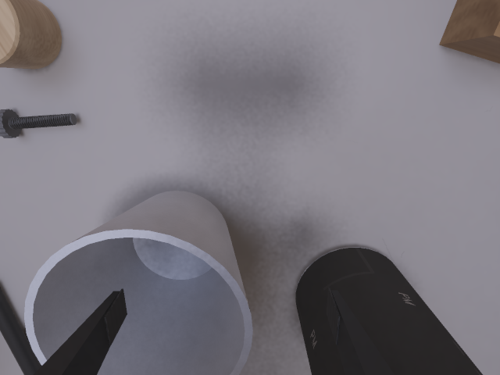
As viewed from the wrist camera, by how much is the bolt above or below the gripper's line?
up 5.1 cm

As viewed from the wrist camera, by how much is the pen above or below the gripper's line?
down 8.2 cm

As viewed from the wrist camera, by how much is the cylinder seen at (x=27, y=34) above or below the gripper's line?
up 9.0 cm

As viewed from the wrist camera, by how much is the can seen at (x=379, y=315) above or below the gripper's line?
down 2.1 cm

